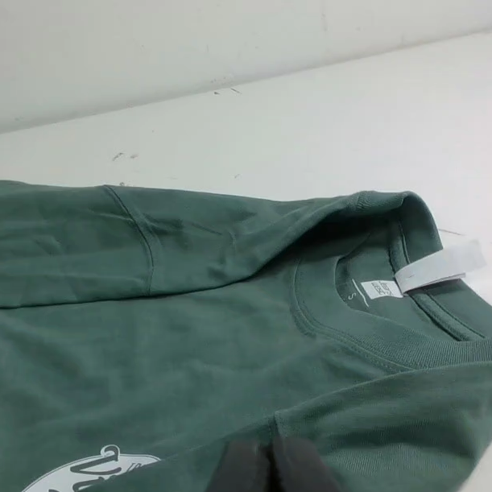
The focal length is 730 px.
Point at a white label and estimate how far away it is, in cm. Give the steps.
Position in the image: (456, 260)
Edge pixels: (397, 283), (481, 252)
Size in the image = sqrt((481 - 397)^2 + (283 - 252)^2) = 90 px
Actual size ≈ 5.2 cm
Depth = focal length * actual size / size in the image = 730 * 5.2 / 90 = 42.2 cm
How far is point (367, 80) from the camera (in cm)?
69.0
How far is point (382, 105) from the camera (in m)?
0.632
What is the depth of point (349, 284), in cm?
41.5
